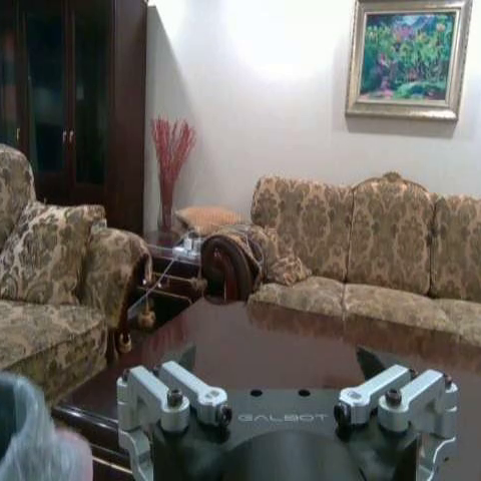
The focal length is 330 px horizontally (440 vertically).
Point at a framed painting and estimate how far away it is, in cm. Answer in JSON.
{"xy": [409, 44], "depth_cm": 240.4}
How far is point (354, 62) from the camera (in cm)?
251.5
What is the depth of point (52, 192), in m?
2.942
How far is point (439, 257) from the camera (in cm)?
216.4
